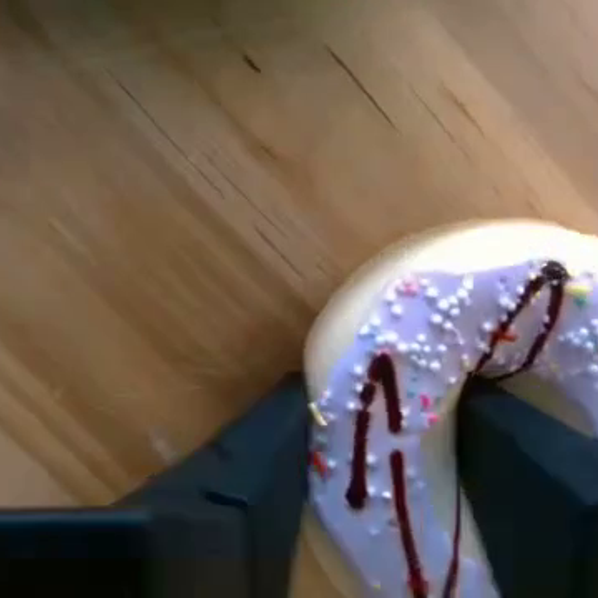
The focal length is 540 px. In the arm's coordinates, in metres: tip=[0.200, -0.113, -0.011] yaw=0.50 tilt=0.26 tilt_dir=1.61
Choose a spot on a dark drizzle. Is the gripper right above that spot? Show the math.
Dark drizzle: pixel (510, 374)
Going straight down, the gripper lands at: (388, 392)
Gap right in the picture ~ 0.017 m
Gap up in the picture ~ 0.008 m
Picture right, in the arm's axes = (cos(yaw), sin(yaw)) = (cos(0.50), sin(0.50)) = (0.878, 0.479)
Picture up, in the arm's axes = (-sin(yaw), cos(yaw)) = (-0.479, 0.878)
Move = gap right * picture right + gap up * picture up = 0.017 * (0.878, 0.479) + 0.008 * (-0.479, 0.878) = (0.011, 0.015) m
Target = tip + move = (0.200, -0.113) + (0.011, 0.015) = (0.211, -0.098) m
Distance to move = sqrt(0.011**2 + 0.015**2) = 0.019 m
Lined up (within 0.02 m)? 0.019 < 0.02, so yes
